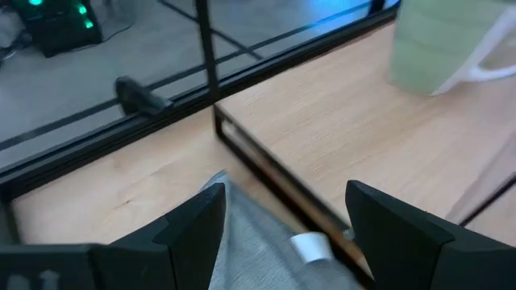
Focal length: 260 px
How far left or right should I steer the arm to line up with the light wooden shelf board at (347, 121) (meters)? 0.065 m right or so.
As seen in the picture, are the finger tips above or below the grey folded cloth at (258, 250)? The finger tips appear above the grey folded cloth at (258, 250) in the picture.
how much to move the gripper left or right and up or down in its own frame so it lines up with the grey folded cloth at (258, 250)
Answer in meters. The gripper should go 0.012 m left and 0.070 m down.
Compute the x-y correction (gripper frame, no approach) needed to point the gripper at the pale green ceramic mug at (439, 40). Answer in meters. Shift 0.137 m right and 0.066 m up.
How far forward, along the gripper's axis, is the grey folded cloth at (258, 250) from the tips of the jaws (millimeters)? Something like 46 mm.
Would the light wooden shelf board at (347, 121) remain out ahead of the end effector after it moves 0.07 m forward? Yes.
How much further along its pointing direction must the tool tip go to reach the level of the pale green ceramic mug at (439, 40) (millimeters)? That'd be 135 mm.
